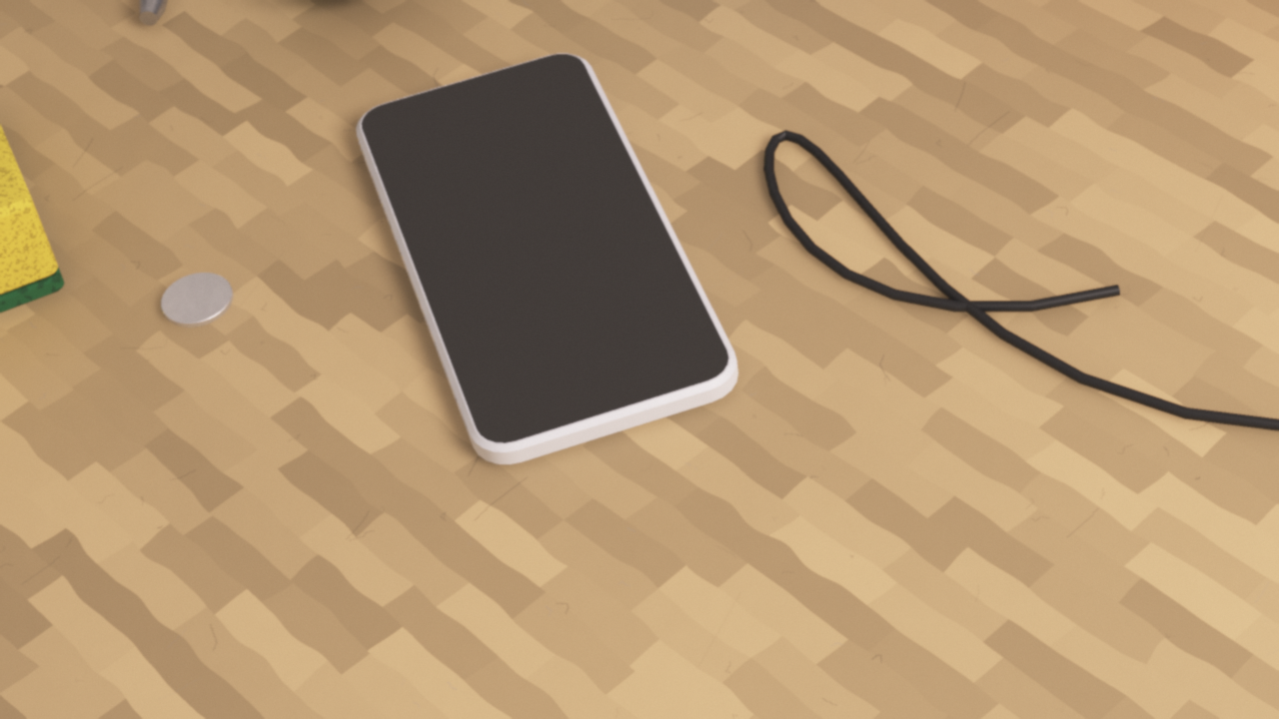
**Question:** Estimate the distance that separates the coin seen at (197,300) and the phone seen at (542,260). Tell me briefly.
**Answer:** approx 10.4 cm

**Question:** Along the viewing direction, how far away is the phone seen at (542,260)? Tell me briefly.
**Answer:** The phone seen at (542,260) sits about 72.1 cm away.

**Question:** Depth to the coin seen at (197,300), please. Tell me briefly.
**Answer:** The camera is 73.5 cm from the coin seen at (197,300).

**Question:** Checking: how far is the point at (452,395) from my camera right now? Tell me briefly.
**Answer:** 69.8 cm.

